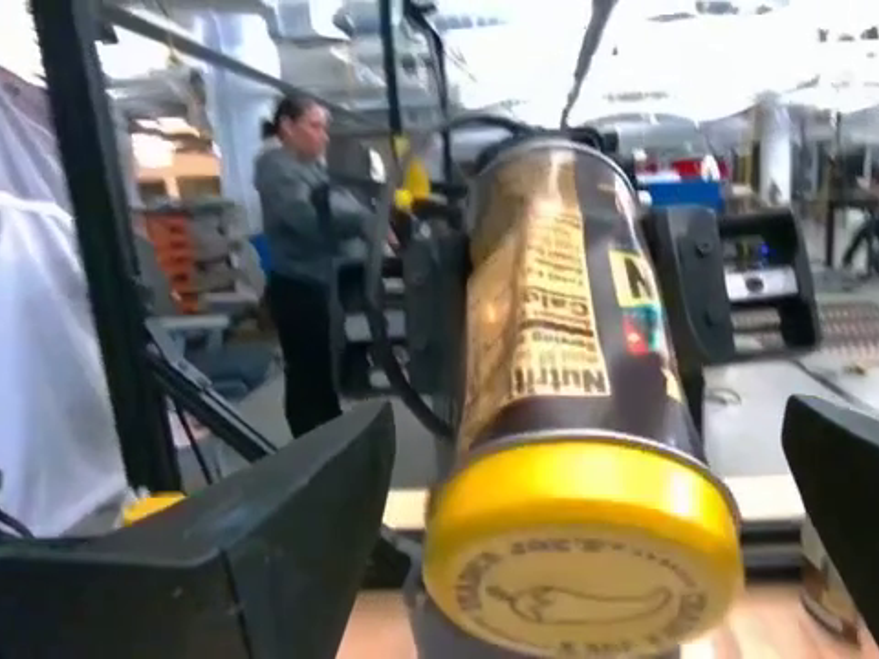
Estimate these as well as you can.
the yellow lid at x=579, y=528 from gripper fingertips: 3 cm
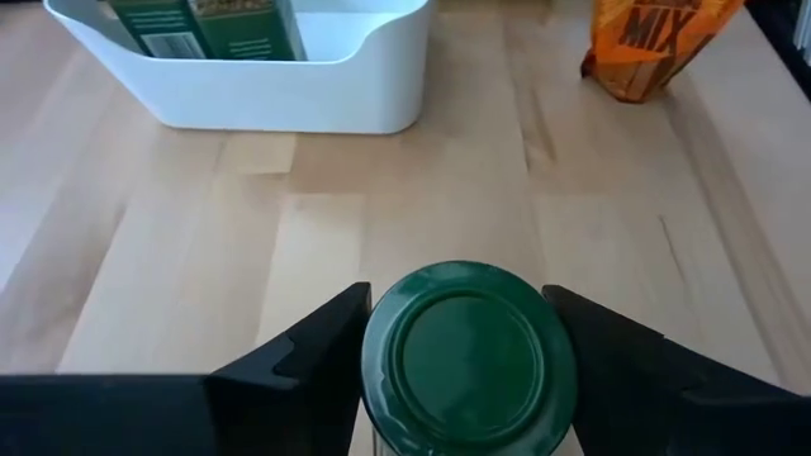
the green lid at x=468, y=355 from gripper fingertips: 3 cm
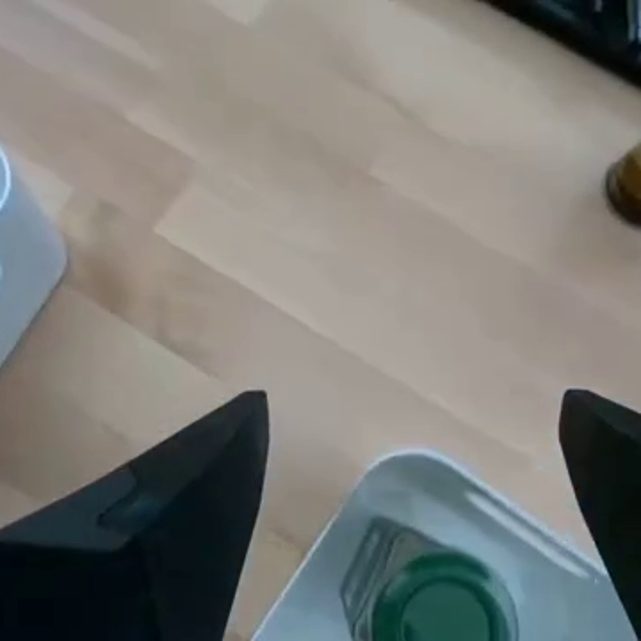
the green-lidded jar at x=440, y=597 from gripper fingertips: 11 cm
